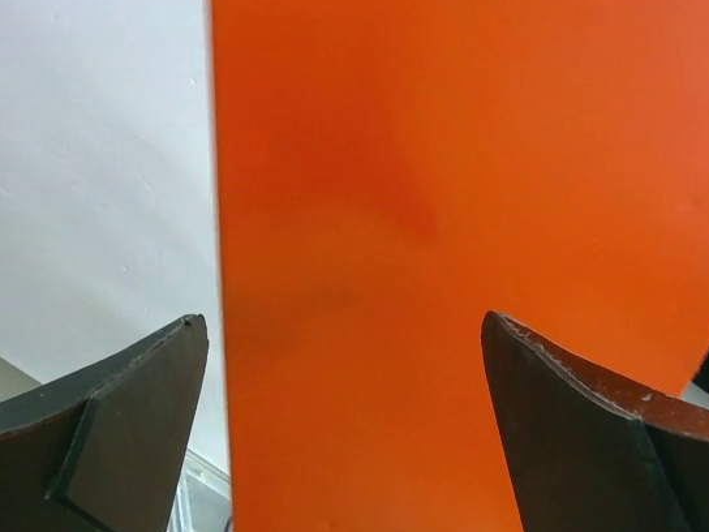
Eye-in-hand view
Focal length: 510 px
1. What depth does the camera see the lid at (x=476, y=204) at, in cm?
15.5 centimetres from the camera.
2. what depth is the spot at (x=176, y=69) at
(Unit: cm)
The spot at (x=176, y=69) sits about 57.9 centimetres away.
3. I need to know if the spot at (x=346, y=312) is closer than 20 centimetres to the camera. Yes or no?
yes
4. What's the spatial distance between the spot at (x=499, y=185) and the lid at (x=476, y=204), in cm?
Around 0.9 centimetres, point to point.
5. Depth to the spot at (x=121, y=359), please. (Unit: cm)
Around 10.5 centimetres.
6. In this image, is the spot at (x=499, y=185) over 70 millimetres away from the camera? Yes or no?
yes
